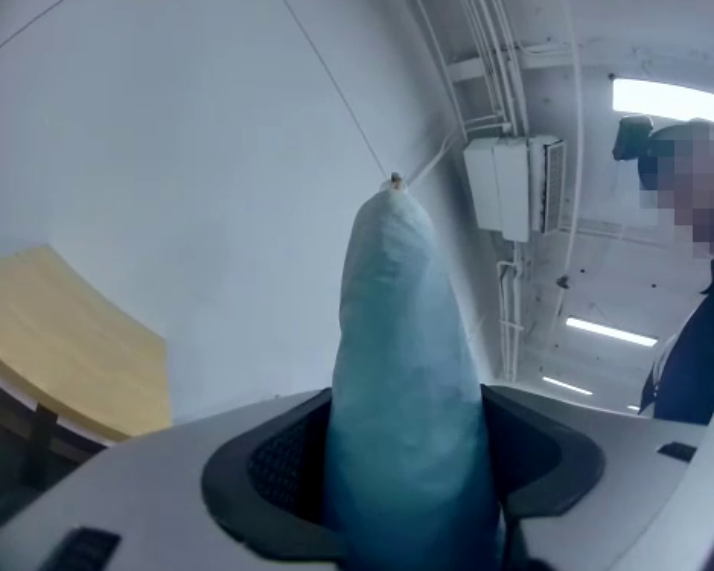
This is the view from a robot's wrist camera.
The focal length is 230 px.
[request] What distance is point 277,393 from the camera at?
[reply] roughly 1.20 m
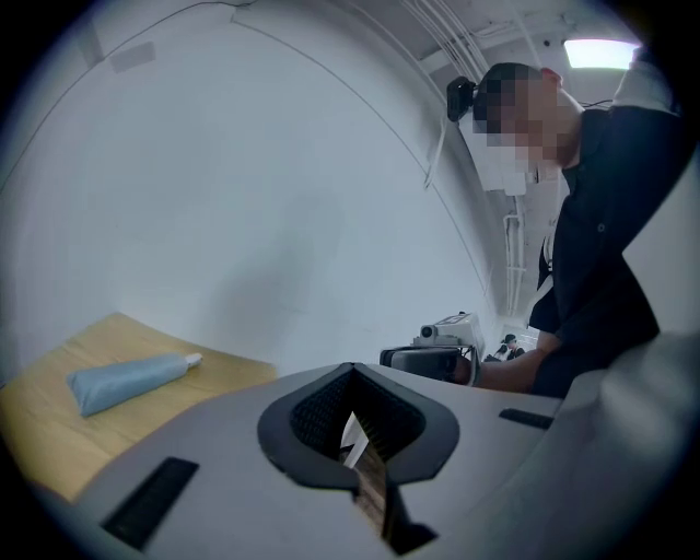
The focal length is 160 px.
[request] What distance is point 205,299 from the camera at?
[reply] roughly 0.44 m
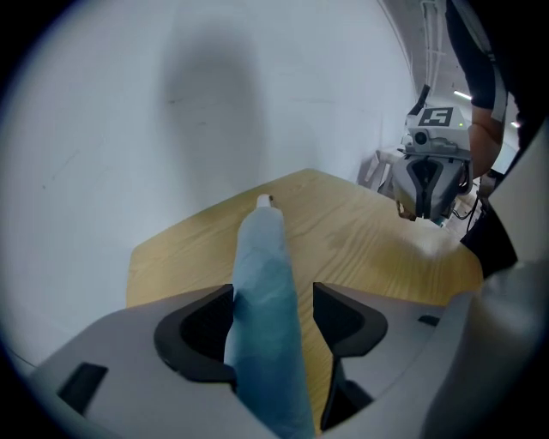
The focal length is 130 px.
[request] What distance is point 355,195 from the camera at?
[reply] roughly 0.31 m
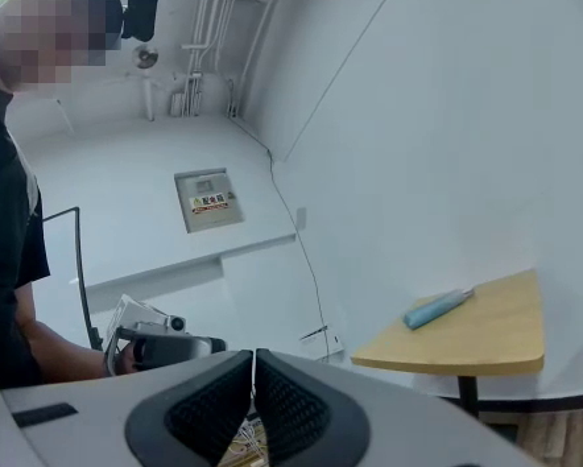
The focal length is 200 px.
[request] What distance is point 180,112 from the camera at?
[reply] roughly 1.67 m
